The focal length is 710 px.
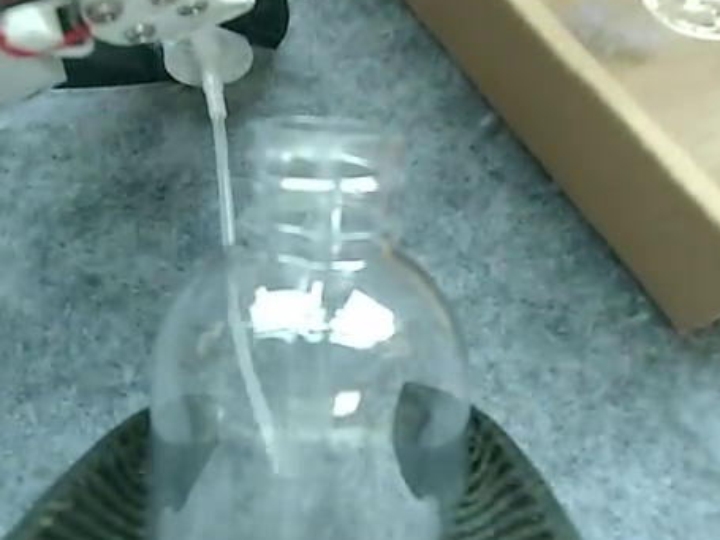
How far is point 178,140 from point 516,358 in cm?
10.2

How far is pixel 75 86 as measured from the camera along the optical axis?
15.9 centimetres

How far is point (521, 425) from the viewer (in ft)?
0.539

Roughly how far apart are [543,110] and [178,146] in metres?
0.092

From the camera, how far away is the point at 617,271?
6.86 inches

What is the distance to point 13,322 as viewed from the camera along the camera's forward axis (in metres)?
0.172

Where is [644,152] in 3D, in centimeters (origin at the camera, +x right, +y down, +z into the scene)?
(5.4, -2.2, 13.9)

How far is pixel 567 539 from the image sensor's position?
0.284 feet

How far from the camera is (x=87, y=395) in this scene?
0.167 metres

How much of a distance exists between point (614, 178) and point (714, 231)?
25mm

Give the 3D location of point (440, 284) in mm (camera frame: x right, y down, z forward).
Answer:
(20, 3, 174)

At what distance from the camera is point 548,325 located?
0.561 feet

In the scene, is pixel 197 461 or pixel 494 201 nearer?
pixel 197 461

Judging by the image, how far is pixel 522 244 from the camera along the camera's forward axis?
6.96 inches

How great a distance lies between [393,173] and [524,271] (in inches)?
1.60

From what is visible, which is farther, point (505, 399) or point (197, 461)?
point (505, 399)

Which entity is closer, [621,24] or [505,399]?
[505,399]

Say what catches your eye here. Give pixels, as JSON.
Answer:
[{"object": "clear open bottle", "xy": [304, 368]}]
